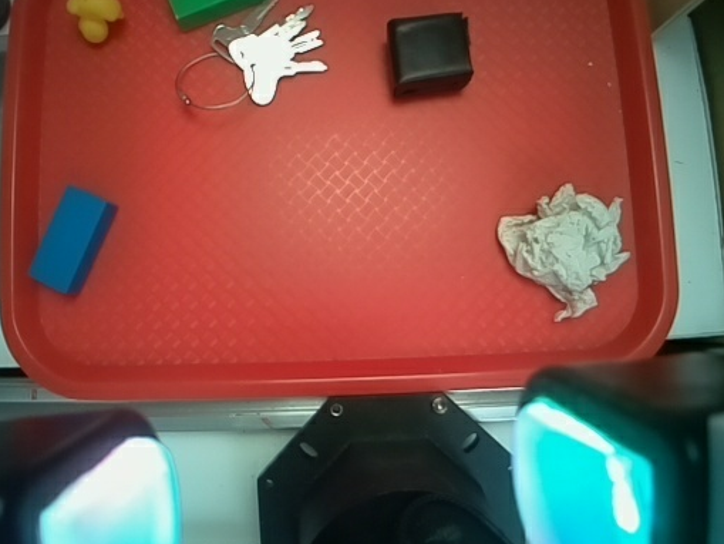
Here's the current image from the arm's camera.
### How far from the camera would you say the spot at pixel (549, 326) is? Reply in plain English.
The range from the camera to the spot at pixel (549, 326) is 289 mm.

### How far from the spot at pixel (528, 227) is the spot at pixel (228, 477)? Reply in plain English.
The Euclidean distance from the spot at pixel (228, 477) to the spot at pixel (528, 227) measures 230 mm.

### Please compute the straight-line distance between the spot at pixel (448, 318) and the spot at pixel (549, 326). Reply in plain English.
In the real scene, the spot at pixel (448, 318) and the spot at pixel (549, 326) are separated by 63 mm, point to point.

### distance camera the spot at pixel (147, 69)
Reply in plain English.
In this image, the depth of the spot at pixel (147, 69) is roughly 288 mm.

### Find the distance between the spot at pixel (154, 54) and the camera. Reply in plain English.
The spot at pixel (154, 54) has a depth from the camera of 289 mm.

### So how far away from us is the spot at pixel (448, 318) in this picture? Reply in plain English.
The spot at pixel (448, 318) is at a depth of 286 mm.

### Estimate how far from the lens the spot at pixel (528, 227) is. Reply in plain English.
The distance between the lens and the spot at pixel (528, 227) is 272 mm.

